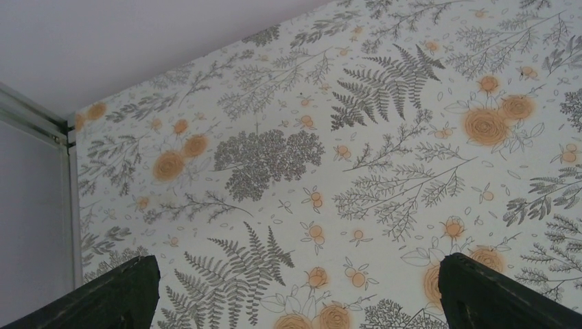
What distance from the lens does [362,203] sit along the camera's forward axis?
0.306m

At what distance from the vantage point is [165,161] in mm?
368

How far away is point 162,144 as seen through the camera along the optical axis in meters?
0.378

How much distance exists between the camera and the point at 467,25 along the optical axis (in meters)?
0.369

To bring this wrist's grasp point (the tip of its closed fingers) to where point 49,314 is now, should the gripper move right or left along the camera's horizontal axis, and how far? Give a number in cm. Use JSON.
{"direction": "left", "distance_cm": 5.0}

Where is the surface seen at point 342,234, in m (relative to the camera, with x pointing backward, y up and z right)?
(-0.297, -0.071, 0.051)

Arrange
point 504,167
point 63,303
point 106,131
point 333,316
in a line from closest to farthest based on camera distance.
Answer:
point 63,303
point 333,316
point 504,167
point 106,131

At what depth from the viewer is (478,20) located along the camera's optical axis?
1.211 feet

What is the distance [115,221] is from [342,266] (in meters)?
0.265

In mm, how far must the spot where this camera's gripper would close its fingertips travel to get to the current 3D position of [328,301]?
207

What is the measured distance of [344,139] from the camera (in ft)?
1.107

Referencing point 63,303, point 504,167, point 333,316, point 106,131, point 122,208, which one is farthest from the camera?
point 106,131

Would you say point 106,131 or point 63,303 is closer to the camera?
point 63,303

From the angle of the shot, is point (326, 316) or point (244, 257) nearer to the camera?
point (326, 316)

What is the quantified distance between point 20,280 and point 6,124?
199mm

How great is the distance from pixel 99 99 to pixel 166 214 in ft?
0.780

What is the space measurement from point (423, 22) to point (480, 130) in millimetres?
167

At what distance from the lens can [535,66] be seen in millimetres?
332

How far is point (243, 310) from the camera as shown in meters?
0.286

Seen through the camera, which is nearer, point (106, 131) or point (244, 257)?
point (244, 257)

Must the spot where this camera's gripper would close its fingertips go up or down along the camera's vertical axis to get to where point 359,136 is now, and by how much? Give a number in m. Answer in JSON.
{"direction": "up", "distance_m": 0.066}

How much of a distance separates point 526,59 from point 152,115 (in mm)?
466

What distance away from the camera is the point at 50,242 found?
0.368 m

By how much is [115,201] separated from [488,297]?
388mm

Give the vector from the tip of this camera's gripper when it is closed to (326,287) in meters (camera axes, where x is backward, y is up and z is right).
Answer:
(-0.186, -0.083, 0.031)

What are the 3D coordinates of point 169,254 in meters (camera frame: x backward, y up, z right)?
(-0.320, -0.099, -0.133)

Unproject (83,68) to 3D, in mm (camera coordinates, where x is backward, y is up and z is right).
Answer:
(-393, 127, -280)
